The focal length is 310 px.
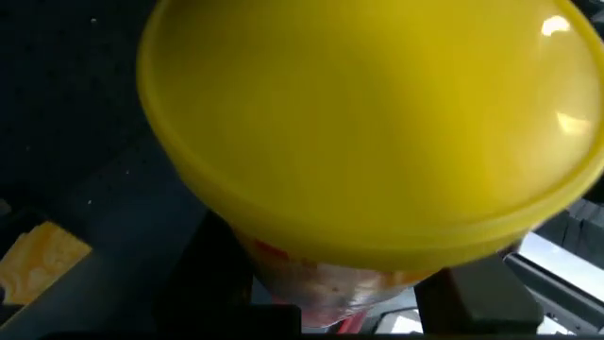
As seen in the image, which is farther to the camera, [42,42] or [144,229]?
[144,229]

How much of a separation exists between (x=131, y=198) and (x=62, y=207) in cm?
7.0

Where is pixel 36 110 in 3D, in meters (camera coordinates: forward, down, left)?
(0.244, -0.055, 0.214)

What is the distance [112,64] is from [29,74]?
0.209ft

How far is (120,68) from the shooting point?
0.931 feet

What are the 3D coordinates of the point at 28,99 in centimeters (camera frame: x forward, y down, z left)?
(23.6, -6.2, 21.3)

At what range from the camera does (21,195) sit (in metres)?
0.265

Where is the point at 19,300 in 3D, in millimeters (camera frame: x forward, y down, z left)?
(277, 110, 257)

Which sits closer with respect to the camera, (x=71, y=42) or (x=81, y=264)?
(x=71, y=42)

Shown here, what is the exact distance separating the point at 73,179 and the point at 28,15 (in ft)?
0.494

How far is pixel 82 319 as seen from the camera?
0.303 metres

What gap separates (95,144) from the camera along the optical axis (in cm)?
30.4

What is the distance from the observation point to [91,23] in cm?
24.4

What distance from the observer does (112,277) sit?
1.074 ft

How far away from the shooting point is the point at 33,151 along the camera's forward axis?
257 mm

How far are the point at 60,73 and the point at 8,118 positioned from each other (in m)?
0.050

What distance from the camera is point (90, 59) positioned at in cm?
25.8

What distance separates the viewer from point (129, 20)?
267 mm

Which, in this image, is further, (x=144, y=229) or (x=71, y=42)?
(x=144, y=229)

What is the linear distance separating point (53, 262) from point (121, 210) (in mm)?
85

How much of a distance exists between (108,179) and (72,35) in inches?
6.11
